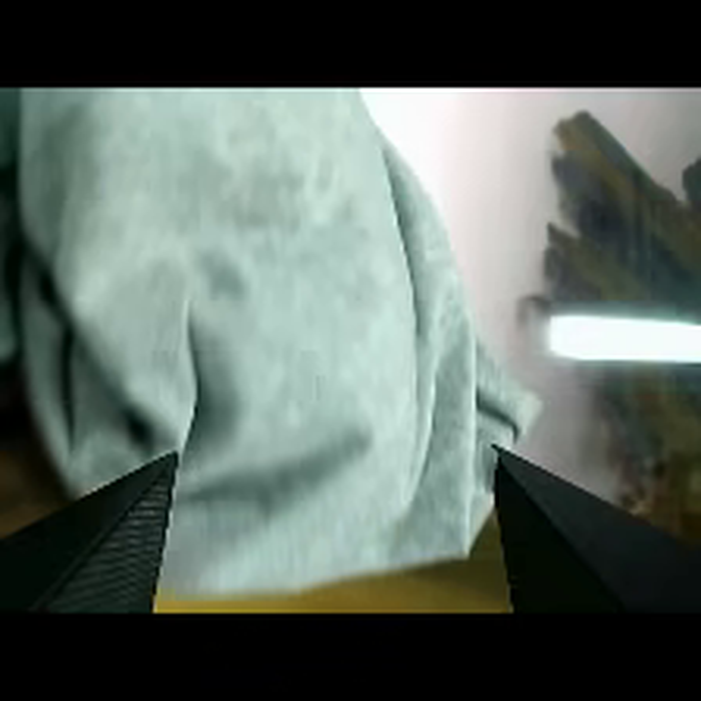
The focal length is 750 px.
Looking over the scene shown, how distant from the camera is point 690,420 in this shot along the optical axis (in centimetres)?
48.4

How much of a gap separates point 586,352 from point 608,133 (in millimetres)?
139

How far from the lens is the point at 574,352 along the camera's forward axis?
0.43 metres

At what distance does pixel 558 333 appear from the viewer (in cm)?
43.0

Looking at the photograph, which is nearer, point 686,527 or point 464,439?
point 464,439

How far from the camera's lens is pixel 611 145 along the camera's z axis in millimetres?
464

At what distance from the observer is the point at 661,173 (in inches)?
19.18

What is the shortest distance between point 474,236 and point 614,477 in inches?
6.70

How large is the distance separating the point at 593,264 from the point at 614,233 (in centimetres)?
2.9

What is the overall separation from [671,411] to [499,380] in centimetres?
17.1

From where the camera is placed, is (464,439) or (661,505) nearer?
(464,439)

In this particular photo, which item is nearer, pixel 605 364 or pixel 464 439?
pixel 464 439

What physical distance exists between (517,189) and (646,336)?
0.430 feet

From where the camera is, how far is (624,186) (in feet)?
1.53

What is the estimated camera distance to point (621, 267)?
0.46m

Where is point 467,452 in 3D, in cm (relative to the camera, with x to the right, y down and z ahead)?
(6.0, 3.8, 32.1)

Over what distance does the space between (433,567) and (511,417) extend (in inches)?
3.28

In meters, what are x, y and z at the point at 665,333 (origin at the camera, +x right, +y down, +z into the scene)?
(0.215, -0.019, 0.477)

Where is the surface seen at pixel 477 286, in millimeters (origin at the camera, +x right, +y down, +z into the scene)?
(80, -41, 400)

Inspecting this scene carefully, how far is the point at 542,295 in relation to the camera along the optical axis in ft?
1.40

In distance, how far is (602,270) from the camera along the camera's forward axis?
0.45 metres
